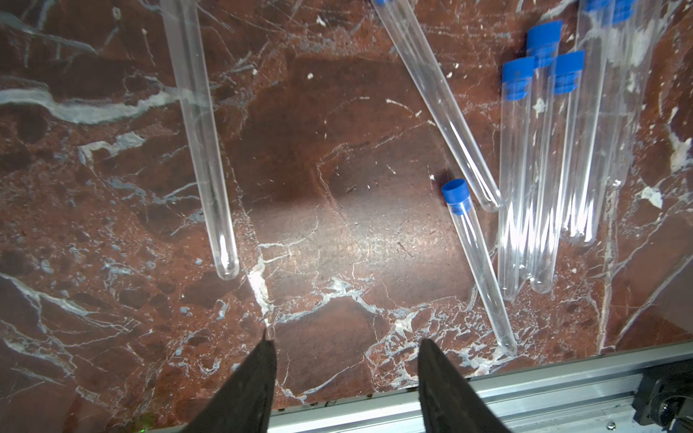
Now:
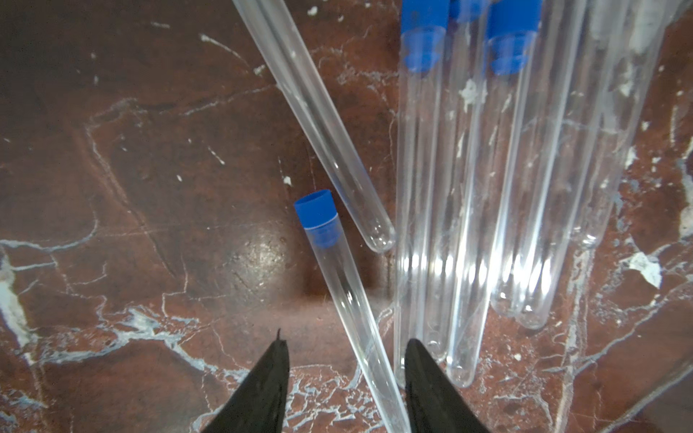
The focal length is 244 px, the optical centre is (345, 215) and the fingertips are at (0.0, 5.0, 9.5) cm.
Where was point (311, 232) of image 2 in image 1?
[452, 207]
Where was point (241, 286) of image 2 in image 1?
[401, 250]
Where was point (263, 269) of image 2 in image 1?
[415, 236]
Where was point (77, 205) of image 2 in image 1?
[307, 213]
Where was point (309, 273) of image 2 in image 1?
[443, 234]
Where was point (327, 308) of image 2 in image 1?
[454, 256]
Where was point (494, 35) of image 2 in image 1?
[556, 74]
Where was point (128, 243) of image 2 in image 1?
[335, 233]
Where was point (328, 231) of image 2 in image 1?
[462, 205]
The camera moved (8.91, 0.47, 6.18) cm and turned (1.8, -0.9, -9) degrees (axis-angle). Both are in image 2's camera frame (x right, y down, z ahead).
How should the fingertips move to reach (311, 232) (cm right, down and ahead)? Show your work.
Match in image 1: (452, 207)
Lens distortion: small
Without the rotation = (452, 207) rotated by (-1.8, 0.9, 9) degrees = (456, 232)
Disparity in x = 456 - 311 = 145 px
Pixels from centre = 456 - 345 = 111 px
Depth = (focal length * move right - pixels from centre * move ahead) / disparity = (244 * 8.91 - 111 * 6.18) / 145 = (2174.04 - 685.98) / 145 = 1488.06 / 145 = 10.3 cm
Right of the camera = (x - centre x) * depth / focal length = (311 - 345) * 10.3 / 244 = -1.4 cm
Down from the camera = (y - centre y) * depth / focal length = (232 - 215) * 10.3 / 244 = 0.7 cm
Offset = (right, down, depth) - fingertips = (-1.4, 0.7, 10.3) - (0.0, 5.0, 9.5) = (-1.4, -4.3, 0.8) cm
Is that point where the fingertips would close? no
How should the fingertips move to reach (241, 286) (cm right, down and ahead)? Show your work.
Match in image 1: (401, 250)
Lens distortion: small
Without the rotation = (401, 250) rotated by (-1.8, 0.9, 9) degrees = (399, 267)
Disparity in x = 399 - 241 = 158 px
Pixels from centre = 399 - 345 = 54 px
Depth = (focal length * move right - pixels from centre * move ahead) / disparity = (244 * 8.91 - 54 * 6.18) / 158 = (2174.04 - 333.72) / 158 = 1840.32 / 158 = 11.6 cm
Right of the camera ≈ -5.0 cm
Down from the camera ≈ 3.2 cm
Offset = (right, down, depth) - fingertips = (-5.0, 3.2, 11.6) - (0.0, 5.0, 9.5) = (-5.0, -1.8, 2.1) cm
Is that point where the fingertips would close? no
